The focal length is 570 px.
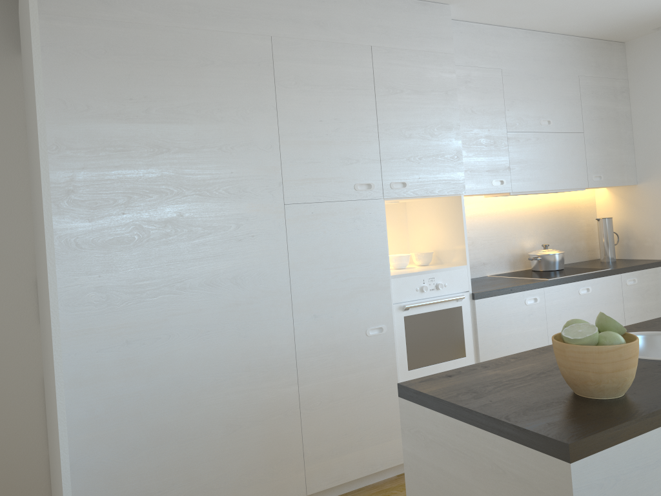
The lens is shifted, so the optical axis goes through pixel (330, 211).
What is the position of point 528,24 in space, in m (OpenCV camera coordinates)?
(1.38, -1.30, 3.97)

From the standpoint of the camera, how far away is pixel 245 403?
271cm

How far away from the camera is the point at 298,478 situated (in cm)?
282

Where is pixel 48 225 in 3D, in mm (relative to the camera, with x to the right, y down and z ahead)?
(-731, 34, 1482)

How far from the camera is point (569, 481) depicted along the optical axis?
1.17m

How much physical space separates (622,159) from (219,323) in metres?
3.51

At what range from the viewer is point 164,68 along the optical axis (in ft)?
8.57

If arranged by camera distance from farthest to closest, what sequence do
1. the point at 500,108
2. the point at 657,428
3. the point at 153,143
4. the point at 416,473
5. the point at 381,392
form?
the point at 500,108 > the point at 381,392 > the point at 153,143 > the point at 416,473 > the point at 657,428

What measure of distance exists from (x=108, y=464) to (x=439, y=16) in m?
2.92

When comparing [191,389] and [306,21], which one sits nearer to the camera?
[191,389]

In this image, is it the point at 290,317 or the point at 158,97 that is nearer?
the point at 158,97

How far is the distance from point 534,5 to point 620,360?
2833 mm

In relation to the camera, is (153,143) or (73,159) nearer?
(73,159)

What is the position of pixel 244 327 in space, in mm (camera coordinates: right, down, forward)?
(-408, 553, 2727)

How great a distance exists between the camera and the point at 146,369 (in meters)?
2.50

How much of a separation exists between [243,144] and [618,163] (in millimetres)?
3188

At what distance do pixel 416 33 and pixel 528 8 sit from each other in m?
0.87

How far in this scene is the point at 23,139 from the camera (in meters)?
2.86

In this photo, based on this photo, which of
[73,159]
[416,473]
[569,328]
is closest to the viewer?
[569,328]

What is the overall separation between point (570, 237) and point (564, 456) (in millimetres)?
3892

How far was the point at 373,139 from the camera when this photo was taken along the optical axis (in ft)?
10.3

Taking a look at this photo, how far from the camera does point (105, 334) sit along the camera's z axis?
2427 mm

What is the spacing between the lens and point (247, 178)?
278 centimetres
